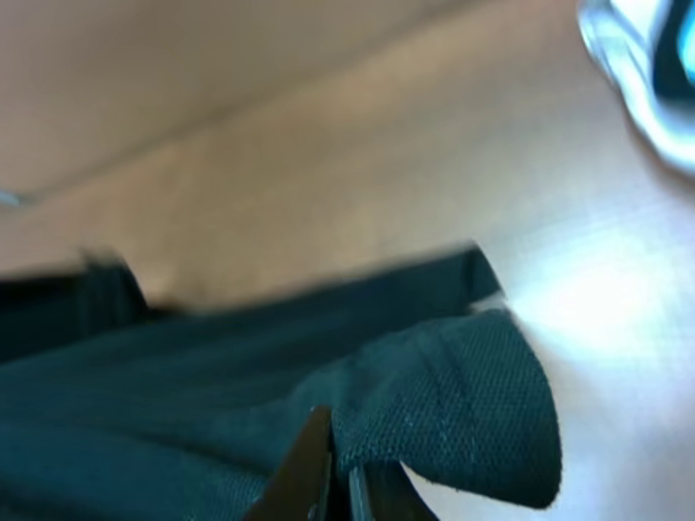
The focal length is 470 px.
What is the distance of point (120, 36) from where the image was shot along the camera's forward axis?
0.496m

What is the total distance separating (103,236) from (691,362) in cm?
77.9

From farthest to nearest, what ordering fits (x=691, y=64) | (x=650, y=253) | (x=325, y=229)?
(x=325, y=229) > (x=650, y=253) > (x=691, y=64)

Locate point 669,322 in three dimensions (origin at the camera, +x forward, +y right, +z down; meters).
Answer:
(0.362, 0.247, 0.047)

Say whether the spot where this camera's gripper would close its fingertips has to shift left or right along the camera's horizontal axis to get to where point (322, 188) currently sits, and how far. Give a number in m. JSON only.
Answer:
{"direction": "left", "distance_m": 0.028}

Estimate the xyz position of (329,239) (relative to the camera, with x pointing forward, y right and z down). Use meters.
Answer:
(0.536, -0.021, -0.024)

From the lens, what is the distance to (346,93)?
0.574 metres

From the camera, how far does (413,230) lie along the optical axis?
1.598ft

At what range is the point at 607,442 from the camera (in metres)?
0.364

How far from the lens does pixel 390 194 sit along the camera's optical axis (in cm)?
51.0

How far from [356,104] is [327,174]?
91 millimetres

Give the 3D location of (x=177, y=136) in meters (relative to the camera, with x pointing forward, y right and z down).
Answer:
(0.719, -0.263, -0.192)

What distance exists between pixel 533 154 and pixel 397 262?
0.166 meters

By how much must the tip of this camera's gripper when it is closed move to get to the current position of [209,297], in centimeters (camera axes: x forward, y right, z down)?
(51.3, -17.8, 1.3)

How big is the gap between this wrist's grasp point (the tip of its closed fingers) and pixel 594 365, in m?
0.353

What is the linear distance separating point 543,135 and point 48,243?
83.4 cm

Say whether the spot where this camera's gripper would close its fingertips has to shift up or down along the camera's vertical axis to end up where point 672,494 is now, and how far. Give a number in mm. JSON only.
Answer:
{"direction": "down", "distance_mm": 133}

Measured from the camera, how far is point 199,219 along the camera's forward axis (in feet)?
2.143

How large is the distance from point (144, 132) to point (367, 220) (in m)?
0.401

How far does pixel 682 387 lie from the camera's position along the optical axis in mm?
349

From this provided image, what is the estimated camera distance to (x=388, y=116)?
1.756 feet

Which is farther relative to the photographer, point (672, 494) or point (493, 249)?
point (493, 249)

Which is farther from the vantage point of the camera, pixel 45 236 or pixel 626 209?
pixel 45 236

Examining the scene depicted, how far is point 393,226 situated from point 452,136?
0.111 m

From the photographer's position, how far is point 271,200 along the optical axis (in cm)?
59.4

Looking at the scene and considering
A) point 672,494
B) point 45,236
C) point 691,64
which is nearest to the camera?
point 691,64

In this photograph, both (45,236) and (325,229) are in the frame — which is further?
(45,236)
